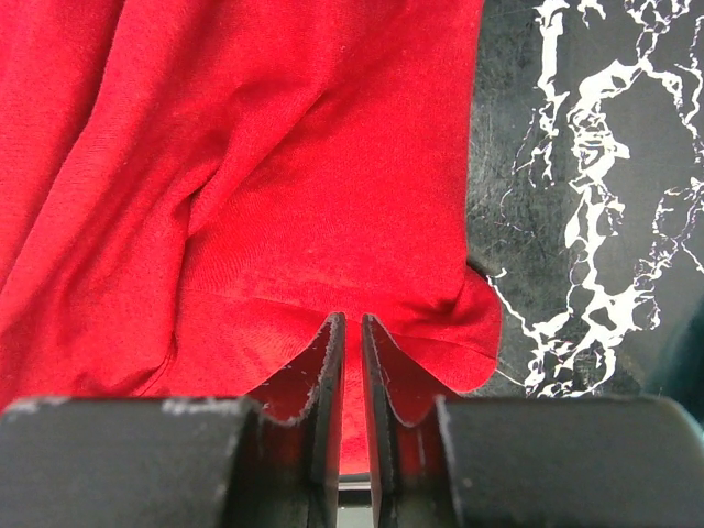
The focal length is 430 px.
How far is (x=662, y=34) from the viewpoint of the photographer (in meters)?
0.181

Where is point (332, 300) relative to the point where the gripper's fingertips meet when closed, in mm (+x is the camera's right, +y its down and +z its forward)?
(-11, -2, 84)

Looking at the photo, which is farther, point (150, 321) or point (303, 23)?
point (150, 321)

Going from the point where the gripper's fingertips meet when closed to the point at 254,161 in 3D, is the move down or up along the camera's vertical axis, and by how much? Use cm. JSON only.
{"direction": "up", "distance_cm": 6.6}

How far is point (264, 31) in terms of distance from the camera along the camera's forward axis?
0.572 feet

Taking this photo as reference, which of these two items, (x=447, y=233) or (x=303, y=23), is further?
(x=447, y=233)

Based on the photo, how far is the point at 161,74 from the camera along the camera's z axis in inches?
6.76

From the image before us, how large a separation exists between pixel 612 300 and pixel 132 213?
0.252 m

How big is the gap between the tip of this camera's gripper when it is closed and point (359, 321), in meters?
0.088

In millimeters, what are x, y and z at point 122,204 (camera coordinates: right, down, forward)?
(-114, -32, 209)

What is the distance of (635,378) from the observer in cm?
24.4

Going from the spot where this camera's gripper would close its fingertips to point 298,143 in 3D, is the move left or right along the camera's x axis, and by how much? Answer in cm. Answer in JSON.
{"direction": "left", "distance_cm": 2.4}

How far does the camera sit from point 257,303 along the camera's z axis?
235 millimetres

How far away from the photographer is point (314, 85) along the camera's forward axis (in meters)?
0.172

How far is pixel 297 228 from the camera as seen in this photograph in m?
0.210

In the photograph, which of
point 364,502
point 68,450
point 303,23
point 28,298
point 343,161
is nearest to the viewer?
point 68,450

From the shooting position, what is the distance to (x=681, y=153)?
0.198m

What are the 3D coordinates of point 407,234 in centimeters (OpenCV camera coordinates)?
(2.4, -1.6, 20.2)

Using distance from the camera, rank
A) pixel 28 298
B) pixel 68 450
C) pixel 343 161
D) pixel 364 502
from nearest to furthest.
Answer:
pixel 68 450 < pixel 343 161 < pixel 28 298 < pixel 364 502

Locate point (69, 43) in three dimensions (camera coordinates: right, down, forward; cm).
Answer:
(-11.7, -9.2, 17.4)

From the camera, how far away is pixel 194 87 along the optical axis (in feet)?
0.609

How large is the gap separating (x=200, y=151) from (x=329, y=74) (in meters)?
0.069

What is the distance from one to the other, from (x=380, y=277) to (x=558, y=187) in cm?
9.7

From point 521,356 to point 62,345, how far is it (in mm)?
266

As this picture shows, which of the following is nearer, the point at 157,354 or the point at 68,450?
the point at 68,450

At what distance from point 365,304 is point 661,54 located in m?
0.175
